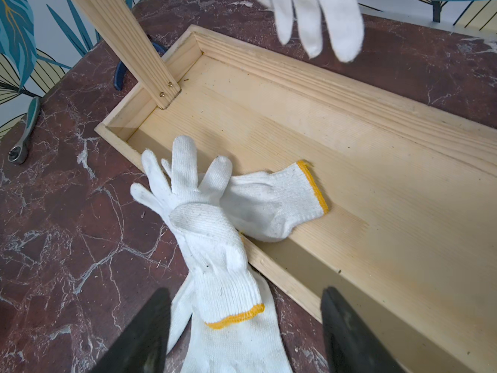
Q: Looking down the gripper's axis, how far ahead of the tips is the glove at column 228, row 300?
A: 11.2 centimeters
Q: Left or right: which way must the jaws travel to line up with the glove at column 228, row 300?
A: left
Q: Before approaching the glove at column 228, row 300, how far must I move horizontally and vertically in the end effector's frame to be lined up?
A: left by 1.8 centimeters; down by 15.8 centimeters
